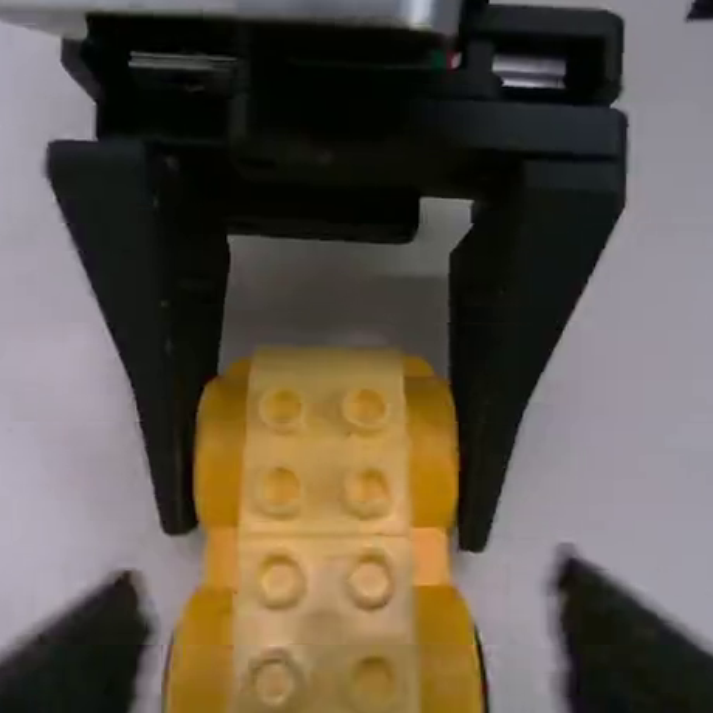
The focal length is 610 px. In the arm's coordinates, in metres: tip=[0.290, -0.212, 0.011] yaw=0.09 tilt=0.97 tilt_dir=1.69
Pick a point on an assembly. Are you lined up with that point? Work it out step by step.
Assembly: pixel (327, 535)
Spot straight below the gripper: (353, 603)
Error right in the picture ≈ -0.005 m
Error up in the picture ≈ 0.011 m
Picture right, in the arm's axes = (cos(yaw), sin(yaw)) = (cos(0.09), sin(0.09)) = (0.996, 0.090)
Picture up, in the arm's axes = (-sin(yaw), cos(yaw)) = (-0.090, 0.996)
Move = error right * picture right + error up * picture up = -0.005 * (0.996, 0.090) + 0.011 * (-0.090, 0.996) = (-0.006, 0.011) m
New position = tip + move = (0.290, -0.212) + (-0.006, 0.011) = (0.284, -0.201) m
Length of the move = sqrt((-0.006)^2 + 0.011^2) = 0.013 m
Lined up (within 0.02 m)? 0.013 < 0.02, so yes
